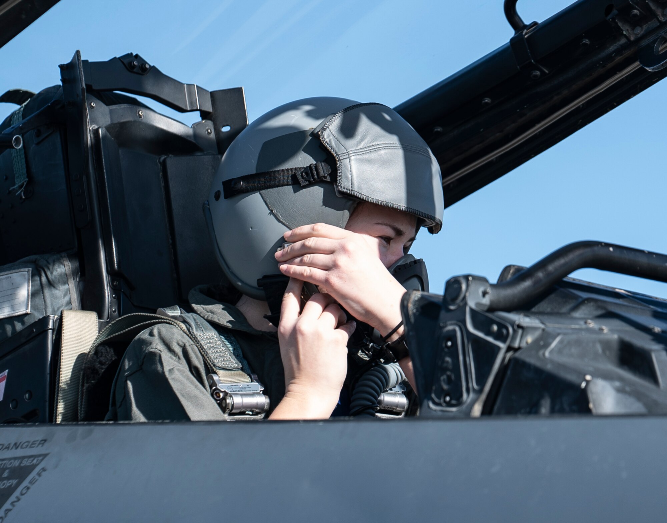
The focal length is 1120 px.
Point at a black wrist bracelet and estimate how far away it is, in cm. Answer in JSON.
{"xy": [397, 344], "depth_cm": 140.0}
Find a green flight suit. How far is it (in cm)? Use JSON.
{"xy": [183, 367], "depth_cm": 135.9}
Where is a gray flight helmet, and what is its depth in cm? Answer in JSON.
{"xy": [314, 178], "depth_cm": 150.7}
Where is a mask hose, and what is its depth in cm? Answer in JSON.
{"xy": [374, 388], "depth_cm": 152.0}
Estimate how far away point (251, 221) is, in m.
1.51
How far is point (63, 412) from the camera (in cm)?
143.9
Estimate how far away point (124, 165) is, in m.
1.75
